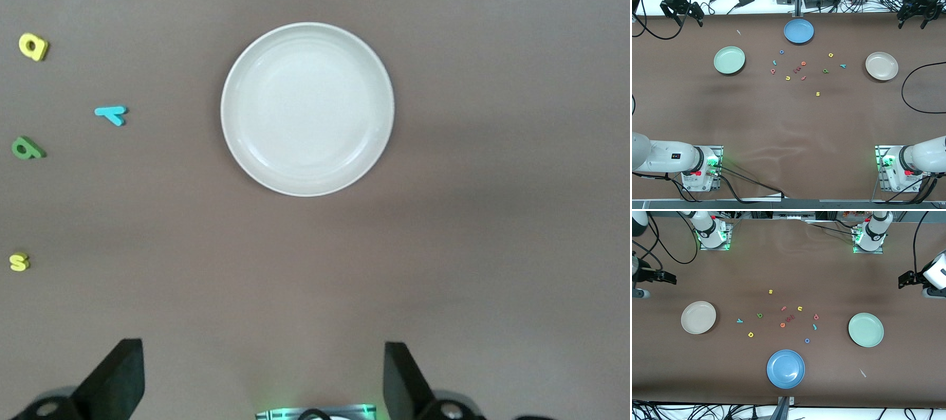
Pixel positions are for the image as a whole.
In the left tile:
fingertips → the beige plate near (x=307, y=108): 367 mm
